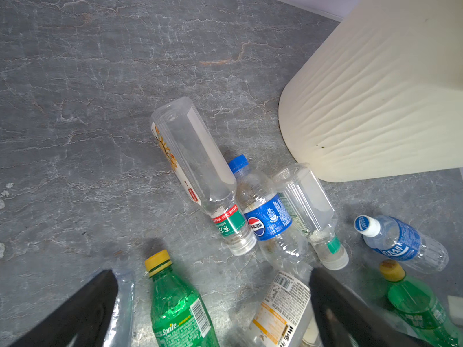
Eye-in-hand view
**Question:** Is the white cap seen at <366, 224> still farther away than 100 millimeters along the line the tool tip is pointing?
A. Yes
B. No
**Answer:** A

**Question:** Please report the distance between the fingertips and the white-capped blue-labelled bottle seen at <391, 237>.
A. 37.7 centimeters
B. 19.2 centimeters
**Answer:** A

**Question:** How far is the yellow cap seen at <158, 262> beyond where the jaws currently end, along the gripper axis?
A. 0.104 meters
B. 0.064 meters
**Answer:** A

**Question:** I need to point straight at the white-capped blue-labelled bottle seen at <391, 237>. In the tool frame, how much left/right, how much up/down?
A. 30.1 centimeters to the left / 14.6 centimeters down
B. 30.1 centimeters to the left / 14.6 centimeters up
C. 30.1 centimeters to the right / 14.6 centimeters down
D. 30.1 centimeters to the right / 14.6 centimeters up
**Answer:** C

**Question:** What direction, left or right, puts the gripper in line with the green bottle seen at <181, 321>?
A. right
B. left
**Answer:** B

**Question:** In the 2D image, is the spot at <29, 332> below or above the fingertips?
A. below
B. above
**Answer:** A

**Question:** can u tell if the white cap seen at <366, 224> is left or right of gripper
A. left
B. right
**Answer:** B

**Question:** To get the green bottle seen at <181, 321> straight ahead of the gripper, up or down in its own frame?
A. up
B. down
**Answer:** B

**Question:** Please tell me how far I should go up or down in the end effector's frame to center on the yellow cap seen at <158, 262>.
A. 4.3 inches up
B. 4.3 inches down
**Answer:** B

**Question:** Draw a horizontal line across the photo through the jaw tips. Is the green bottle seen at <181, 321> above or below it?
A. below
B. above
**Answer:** A

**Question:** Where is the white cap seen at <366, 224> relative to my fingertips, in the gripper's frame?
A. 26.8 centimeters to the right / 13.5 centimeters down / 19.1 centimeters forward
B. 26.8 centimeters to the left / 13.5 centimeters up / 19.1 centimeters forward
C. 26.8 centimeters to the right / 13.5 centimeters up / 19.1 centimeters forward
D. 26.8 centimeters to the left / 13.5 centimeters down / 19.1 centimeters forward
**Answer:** A

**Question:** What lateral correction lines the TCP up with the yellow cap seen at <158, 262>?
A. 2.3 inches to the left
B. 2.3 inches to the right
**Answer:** A

